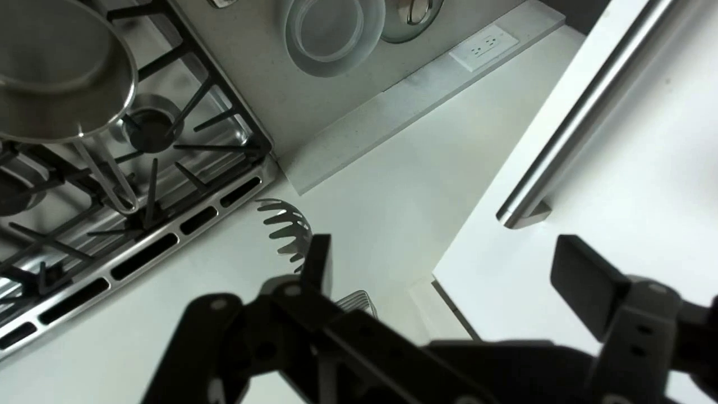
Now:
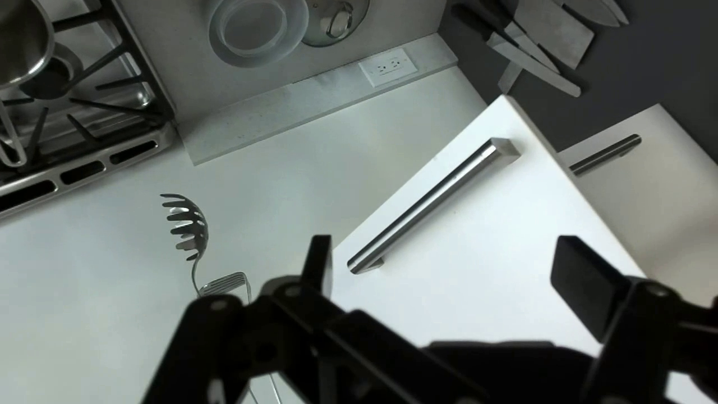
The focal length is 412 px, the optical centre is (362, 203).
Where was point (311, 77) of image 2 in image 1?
[401, 80]
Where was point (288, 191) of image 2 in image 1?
[398, 201]
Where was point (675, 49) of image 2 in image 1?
out of view
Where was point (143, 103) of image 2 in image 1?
[242, 141]
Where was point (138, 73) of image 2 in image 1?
[229, 106]
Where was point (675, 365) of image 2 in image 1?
on the gripper
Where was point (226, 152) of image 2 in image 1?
[328, 175]
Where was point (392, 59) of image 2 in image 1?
[486, 38]
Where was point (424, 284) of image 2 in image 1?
[631, 221]
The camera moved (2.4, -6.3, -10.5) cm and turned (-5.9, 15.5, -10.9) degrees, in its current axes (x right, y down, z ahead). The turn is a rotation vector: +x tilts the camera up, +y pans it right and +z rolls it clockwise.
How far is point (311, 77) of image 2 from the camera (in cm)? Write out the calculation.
Same point in image 1: (401, 80)
Lens distortion: small
Without the rotation = (401, 80) rotated by (5.9, -15.5, 10.9) degrees = (317, 31)
Parallax in y = 31 − 77 = -46 px
Pixels from centre = 31 − 203 = -172 px
Depth = (focal length × move down − pixels from centre × move ahead) ÷ parallax = (412 × (-6.3) − (-172) × (-10.5)) ÷ (-46) = (-2595.6 − 1806) ÷ (-46) = -4401.6 ÷ (-46) = 95.7 cm
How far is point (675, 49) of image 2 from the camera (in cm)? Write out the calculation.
Same point in image 1: out of view, so can't triangulate
Depth ≈ 57.4 cm
